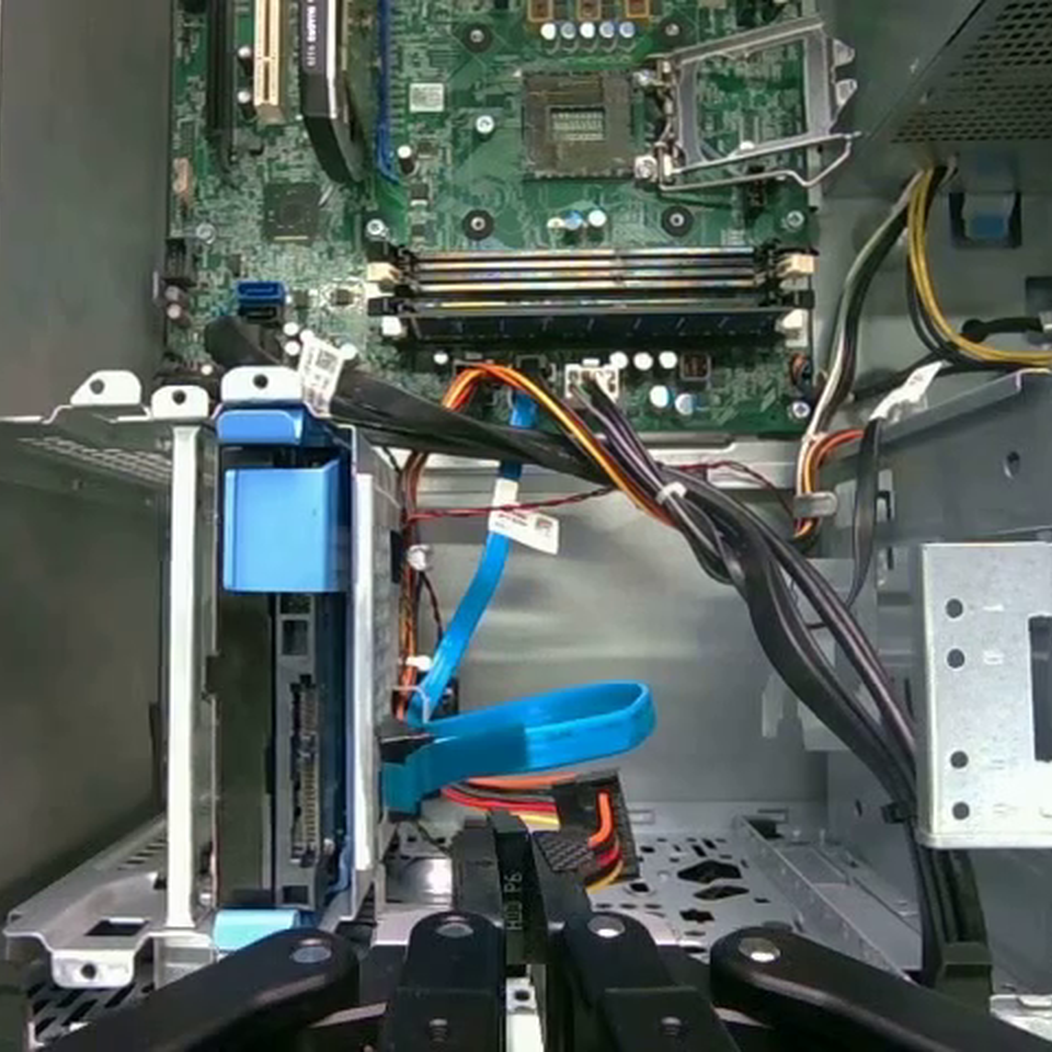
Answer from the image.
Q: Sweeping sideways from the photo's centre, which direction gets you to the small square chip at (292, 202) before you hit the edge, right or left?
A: left
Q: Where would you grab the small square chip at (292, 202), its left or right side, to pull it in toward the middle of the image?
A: right
